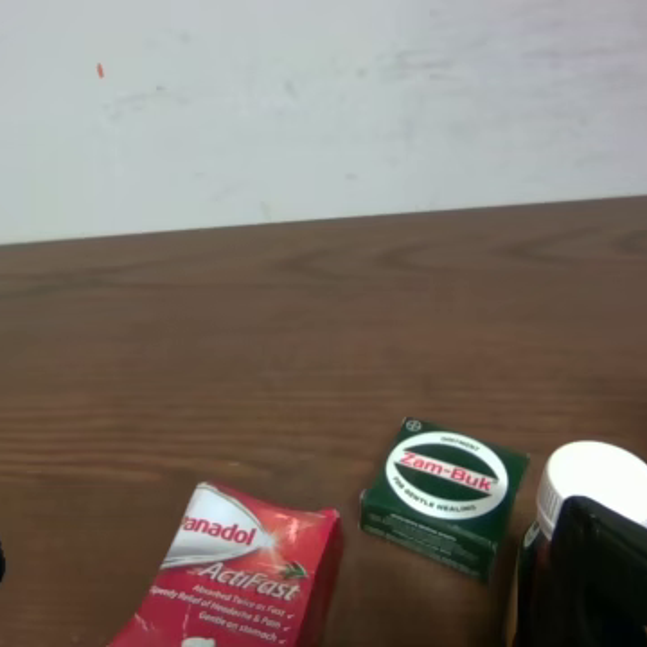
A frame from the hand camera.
### If the robot picked up the white cap at (593, 469) and carried it over to the red Panadol packet at (243, 584), would it move up or down in the image?
Down.

### Using the white cap at (593, 469) as the baseline, is the green Zam-Buk box at (439, 500) farther from the camera or closer to it?
Farther.

### Based on the image, is the green Zam-Buk box at (439, 500) less than 90 millimetres across?
Yep.

### What horizontal direction, left or right, takes the white cap at (593, 469) to the green Zam-Buk box at (439, 500) in this picture?
Left.

